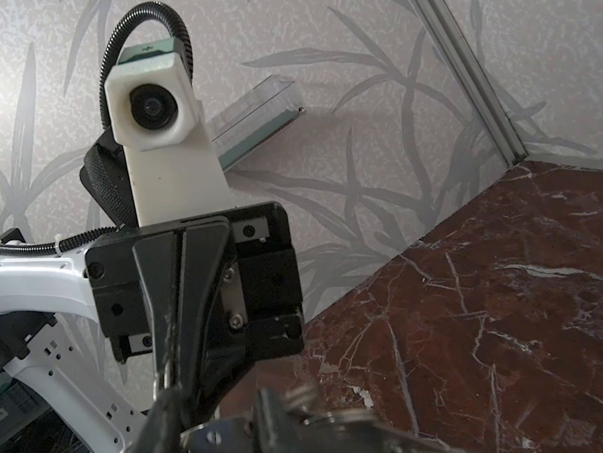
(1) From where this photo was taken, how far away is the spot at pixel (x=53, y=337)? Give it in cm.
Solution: That's 42 cm.
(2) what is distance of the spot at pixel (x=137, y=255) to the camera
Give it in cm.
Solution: About 16 cm from the camera.
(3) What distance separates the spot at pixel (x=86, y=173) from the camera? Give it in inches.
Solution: 10 in or so.
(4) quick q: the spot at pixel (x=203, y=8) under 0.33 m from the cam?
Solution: No.
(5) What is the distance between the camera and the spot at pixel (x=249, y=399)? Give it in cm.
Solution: Approximately 66 cm.
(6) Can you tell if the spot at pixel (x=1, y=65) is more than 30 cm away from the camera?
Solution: Yes.
